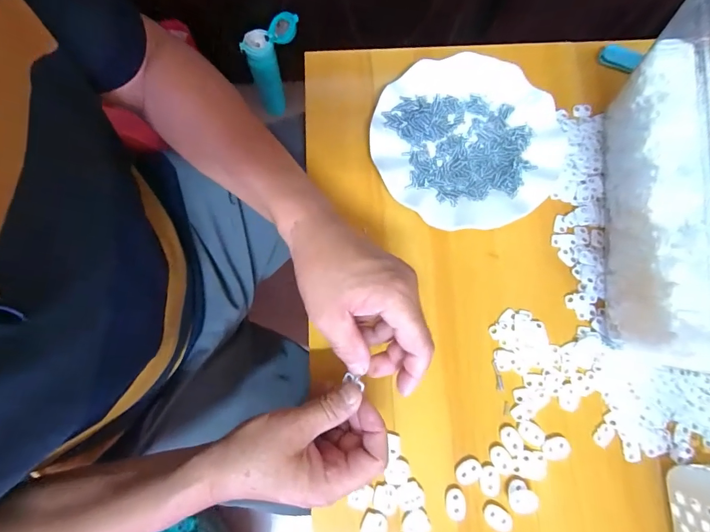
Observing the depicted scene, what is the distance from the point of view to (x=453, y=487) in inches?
13.23

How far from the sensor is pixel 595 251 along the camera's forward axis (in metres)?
0.385

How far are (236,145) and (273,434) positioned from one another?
22.5cm

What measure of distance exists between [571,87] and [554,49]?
0.053 m

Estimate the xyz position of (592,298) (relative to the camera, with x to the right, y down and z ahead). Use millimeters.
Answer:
(220, 30, 375)

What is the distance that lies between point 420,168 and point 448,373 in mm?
201

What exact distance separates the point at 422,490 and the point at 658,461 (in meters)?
0.202

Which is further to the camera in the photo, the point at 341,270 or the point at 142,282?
the point at 142,282

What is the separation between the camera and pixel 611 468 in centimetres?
34.6

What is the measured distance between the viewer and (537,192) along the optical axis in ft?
1.238

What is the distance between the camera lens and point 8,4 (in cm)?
19.5

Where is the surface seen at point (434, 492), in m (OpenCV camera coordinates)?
(0.066, 0.192, 0.335)

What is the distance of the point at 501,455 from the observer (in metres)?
0.343

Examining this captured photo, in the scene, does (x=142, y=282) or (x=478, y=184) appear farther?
(x=478, y=184)

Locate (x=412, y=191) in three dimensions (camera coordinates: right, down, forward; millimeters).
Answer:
(55, -73, 381)

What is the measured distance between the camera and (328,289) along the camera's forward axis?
266 millimetres

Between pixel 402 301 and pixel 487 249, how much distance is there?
16.4cm

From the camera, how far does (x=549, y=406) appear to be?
1.163 ft

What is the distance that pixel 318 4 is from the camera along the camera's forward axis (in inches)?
30.80

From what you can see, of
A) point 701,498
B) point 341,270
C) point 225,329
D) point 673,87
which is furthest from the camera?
point 225,329

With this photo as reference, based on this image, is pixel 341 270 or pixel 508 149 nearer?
pixel 341 270

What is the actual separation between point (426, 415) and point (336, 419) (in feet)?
0.334

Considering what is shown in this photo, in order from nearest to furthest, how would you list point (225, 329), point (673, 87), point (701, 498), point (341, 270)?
1. point (341, 270)
2. point (701, 498)
3. point (673, 87)
4. point (225, 329)
